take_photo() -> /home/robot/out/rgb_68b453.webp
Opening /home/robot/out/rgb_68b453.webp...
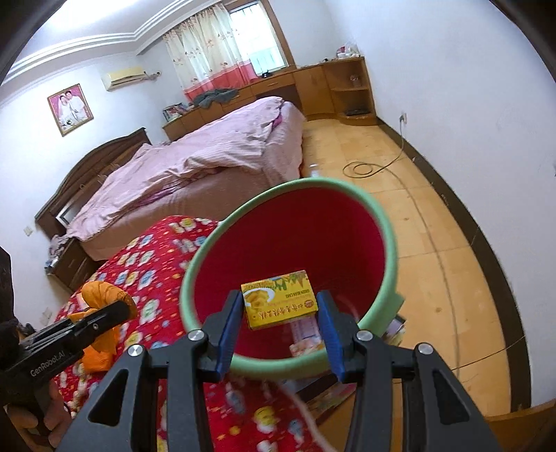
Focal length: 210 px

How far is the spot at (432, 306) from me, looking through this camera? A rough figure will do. about 59 cm
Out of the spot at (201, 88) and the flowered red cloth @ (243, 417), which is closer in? the flowered red cloth @ (243, 417)
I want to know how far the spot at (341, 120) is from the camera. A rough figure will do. about 219 cm
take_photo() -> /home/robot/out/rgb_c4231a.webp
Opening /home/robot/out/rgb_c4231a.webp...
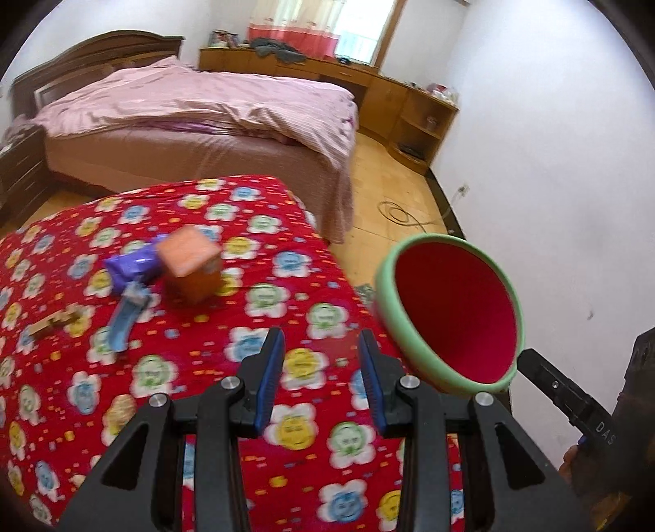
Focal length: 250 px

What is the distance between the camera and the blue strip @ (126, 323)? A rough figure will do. about 16 cm
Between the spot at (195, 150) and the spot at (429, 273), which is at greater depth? the spot at (195, 150)
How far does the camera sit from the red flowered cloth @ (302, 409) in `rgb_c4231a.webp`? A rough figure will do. about 17 cm
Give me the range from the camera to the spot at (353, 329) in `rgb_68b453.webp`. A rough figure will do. about 8 cm
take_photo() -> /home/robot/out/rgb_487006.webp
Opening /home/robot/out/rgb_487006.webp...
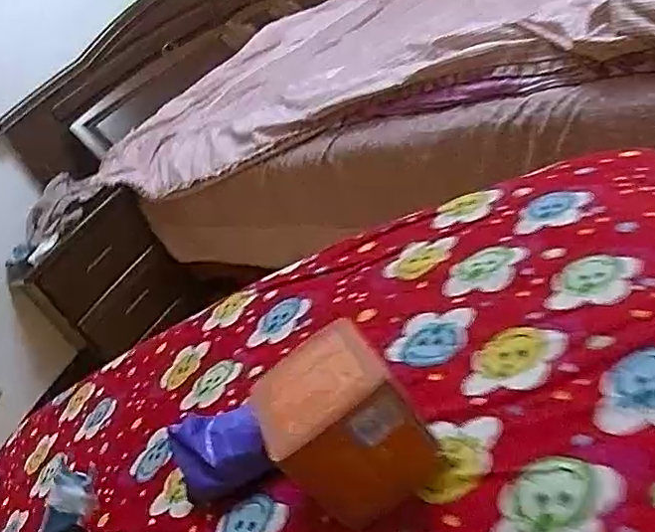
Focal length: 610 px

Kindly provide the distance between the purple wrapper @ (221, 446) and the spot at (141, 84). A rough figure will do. about 219 cm
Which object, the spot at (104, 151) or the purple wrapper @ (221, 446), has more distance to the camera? the spot at (104, 151)
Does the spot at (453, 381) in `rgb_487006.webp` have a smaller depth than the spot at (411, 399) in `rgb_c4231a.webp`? no
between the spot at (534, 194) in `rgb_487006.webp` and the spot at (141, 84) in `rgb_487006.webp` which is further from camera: the spot at (141, 84) in `rgb_487006.webp`
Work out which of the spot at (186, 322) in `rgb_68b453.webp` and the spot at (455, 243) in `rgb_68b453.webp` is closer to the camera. the spot at (186, 322) in `rgb_68b453.webp`
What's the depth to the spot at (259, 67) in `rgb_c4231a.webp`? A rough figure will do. about 223 cm
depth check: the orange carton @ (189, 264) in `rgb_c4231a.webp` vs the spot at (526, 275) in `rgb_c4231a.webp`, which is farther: the spot at (526, 275) in `rgb_c4231a.webp`
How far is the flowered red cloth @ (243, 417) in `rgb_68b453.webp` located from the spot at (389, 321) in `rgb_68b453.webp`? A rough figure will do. about 16 cm
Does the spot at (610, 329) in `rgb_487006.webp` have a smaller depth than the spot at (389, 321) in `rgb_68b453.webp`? no
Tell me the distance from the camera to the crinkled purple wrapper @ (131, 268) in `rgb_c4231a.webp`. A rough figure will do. about 18 cm
